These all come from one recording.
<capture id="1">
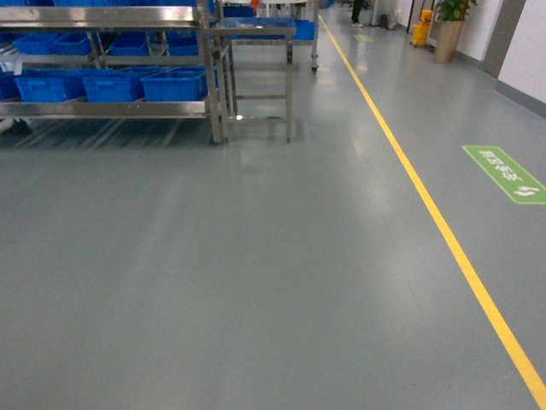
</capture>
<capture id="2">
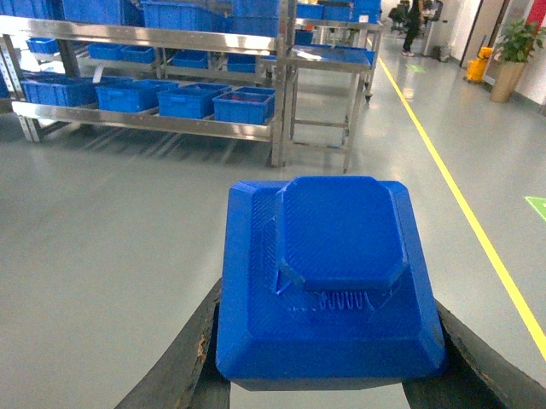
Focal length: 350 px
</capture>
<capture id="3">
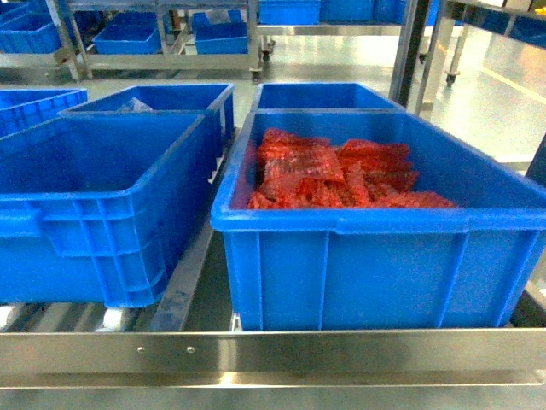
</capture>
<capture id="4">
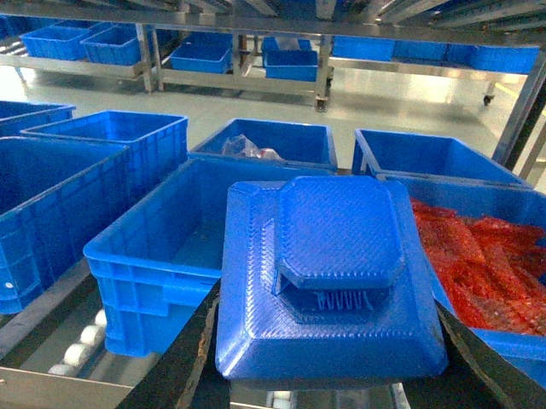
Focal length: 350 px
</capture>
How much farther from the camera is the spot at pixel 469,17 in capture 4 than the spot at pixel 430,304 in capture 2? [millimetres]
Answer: 672 millimetres
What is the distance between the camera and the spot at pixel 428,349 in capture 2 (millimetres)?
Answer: 68 millimetres
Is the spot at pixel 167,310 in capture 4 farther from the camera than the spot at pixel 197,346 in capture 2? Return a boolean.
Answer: true
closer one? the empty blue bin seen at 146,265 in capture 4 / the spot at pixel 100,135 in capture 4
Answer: the empty blue bin seen at 146,265 in capture 4
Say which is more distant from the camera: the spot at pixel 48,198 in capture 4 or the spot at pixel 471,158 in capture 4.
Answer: the spot at pixel 471,158 in capture 4
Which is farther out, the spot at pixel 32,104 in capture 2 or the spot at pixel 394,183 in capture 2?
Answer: the spot at pixel 32,104 in capture 2
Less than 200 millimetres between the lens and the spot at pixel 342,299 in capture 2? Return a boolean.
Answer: true
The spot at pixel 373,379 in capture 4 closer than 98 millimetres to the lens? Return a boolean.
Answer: true
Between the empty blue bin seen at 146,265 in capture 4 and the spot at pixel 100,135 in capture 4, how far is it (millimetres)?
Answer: 999 millimetres
